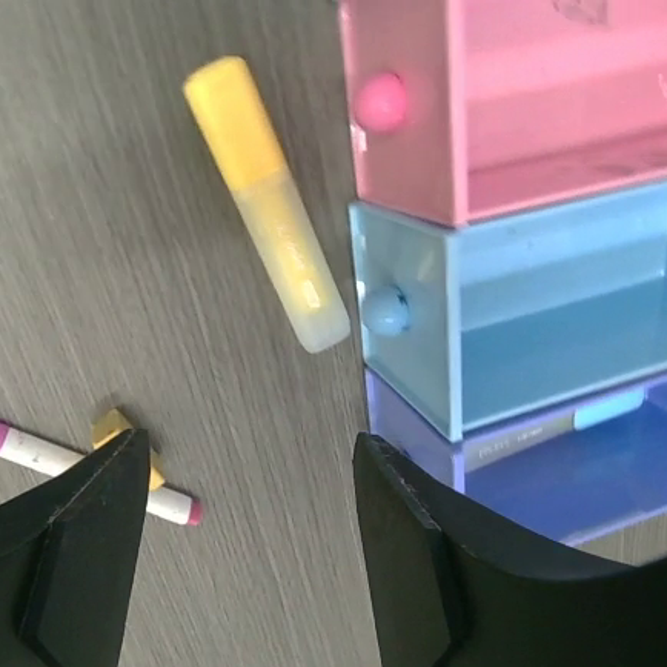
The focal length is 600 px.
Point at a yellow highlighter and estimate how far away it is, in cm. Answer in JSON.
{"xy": [222, 92], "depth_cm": 20.3}
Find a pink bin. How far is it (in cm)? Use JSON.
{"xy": [495, 108], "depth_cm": 24.7}
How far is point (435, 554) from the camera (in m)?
0.079
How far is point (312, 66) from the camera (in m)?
0.224
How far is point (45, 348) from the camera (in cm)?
23.8
